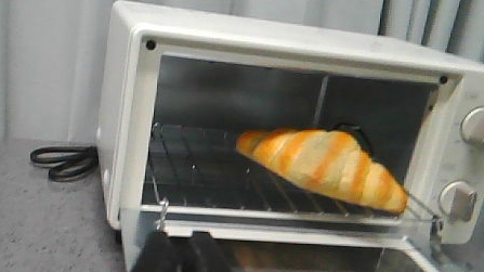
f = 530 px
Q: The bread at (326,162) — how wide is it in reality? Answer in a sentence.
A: To fit around the bread at (326,162), the fingers should spread 2.3 inches.
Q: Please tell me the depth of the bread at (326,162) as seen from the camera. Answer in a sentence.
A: The bread at (326,162) lies at roughly 18.4 inches from the camera.
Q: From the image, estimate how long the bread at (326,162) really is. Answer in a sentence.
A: The longest visible dimension of the bread at (326,162) is 5.8 inches.
